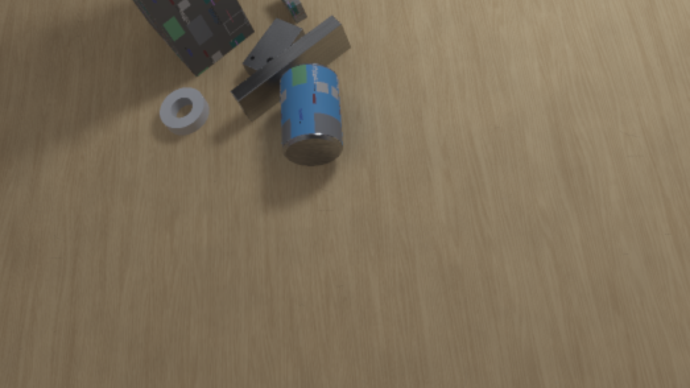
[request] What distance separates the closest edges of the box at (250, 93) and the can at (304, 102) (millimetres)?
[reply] 8 mm
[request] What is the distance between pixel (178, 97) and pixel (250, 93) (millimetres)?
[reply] 125 mm
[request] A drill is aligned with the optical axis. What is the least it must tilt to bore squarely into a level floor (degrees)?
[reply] 30°
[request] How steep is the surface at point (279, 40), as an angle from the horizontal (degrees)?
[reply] 0°
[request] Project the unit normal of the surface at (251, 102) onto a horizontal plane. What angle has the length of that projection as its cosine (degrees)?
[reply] 0°
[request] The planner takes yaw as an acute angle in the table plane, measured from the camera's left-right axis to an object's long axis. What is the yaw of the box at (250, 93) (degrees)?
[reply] 36°
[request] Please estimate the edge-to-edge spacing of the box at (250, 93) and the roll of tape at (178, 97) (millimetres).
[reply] 51 mm
